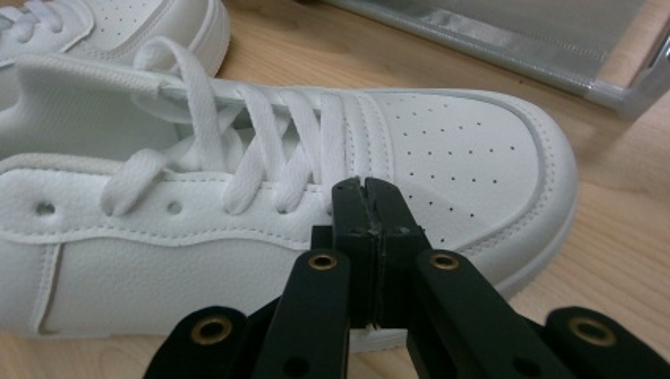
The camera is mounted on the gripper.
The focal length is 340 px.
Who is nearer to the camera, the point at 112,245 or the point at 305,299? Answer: the point at 305,299
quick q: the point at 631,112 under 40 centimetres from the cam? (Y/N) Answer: Y
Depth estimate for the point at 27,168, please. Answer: 9.5 centimetres
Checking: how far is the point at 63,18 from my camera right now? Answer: 18.2 centimetres
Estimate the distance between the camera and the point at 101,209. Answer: 10.0 centimetres
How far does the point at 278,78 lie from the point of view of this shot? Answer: 23.4 centimetres
